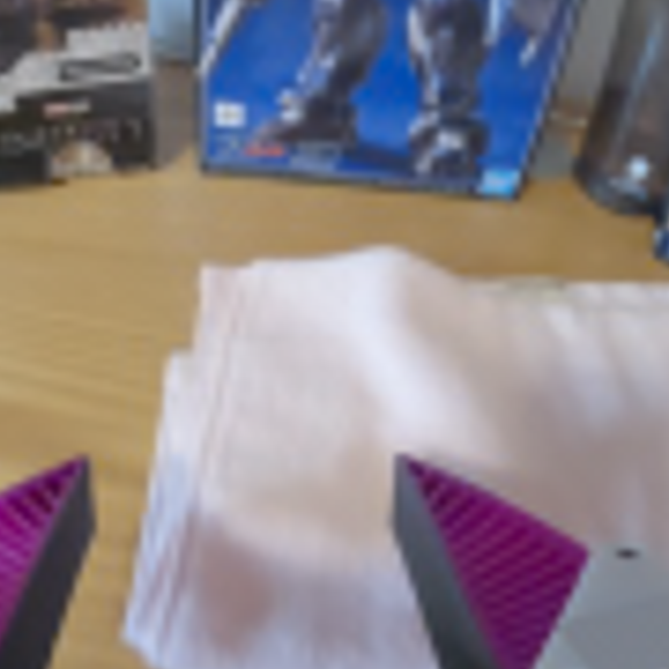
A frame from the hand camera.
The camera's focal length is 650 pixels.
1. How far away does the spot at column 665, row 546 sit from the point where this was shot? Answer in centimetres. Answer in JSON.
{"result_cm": 23.2}
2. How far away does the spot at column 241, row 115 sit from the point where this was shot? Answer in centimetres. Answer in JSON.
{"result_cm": 33.2}
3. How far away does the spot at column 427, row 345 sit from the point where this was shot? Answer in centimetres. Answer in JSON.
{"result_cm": 27.2}
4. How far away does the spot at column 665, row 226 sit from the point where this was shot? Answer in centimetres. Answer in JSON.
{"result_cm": 35.3}
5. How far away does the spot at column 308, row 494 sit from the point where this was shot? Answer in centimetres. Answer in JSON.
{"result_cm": 23.5}
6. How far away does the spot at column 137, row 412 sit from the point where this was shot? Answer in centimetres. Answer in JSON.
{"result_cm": 26.3}
